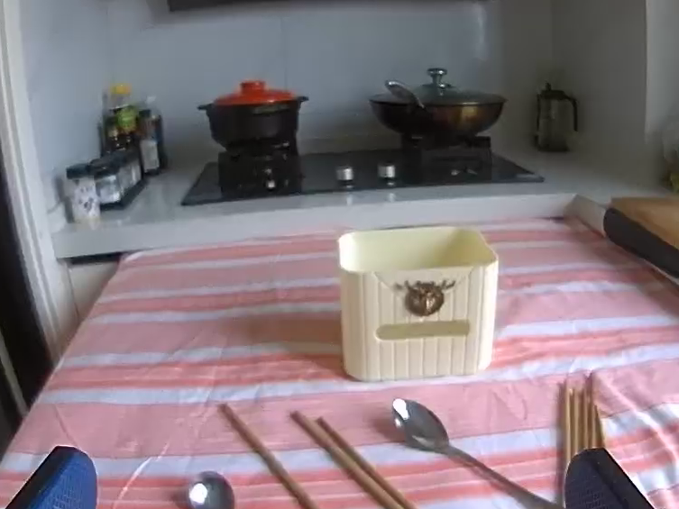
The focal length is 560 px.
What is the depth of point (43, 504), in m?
0.086
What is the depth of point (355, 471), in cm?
45.1
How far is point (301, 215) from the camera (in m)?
0.983
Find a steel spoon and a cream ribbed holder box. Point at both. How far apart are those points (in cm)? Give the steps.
Steel spoon: pixel (210, 495), depth: about 41.0 cm
Cream ribbed holder box: pixel (421, 288), depth: about 53.3 cm
Gap across the image: about 24.5 cm
Depth gap = 53.3 - 41.0 = 12.3 cm
Distance = sqrt(gap across the image^2 + depth gap^2) = sqrt(24.5^2 + 12.3^2) = 27.4 cm
